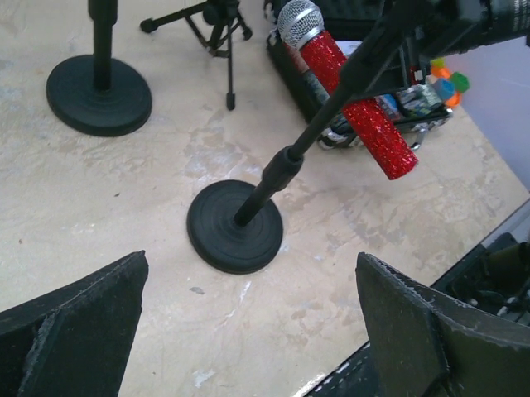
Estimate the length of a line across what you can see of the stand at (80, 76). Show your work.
Real span: about 9.0 cm
Edges: (46, 89), (122, 62)
Span in pixels = sqrt((122 - 46)^2 + (89 - 62)^2) = 81 px
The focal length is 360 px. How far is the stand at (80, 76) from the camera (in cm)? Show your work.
Distance = focal length * real span / span in pixels = 360 * 9.0 / 81 = 40.0 cm
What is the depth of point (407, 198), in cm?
54.0
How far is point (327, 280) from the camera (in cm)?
41.9
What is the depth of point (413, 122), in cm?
57.3
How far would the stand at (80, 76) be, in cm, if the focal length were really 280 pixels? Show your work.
Distance = focal length * real span / span in pixels = 280 * 9.0 / 81 = 31.1 cm
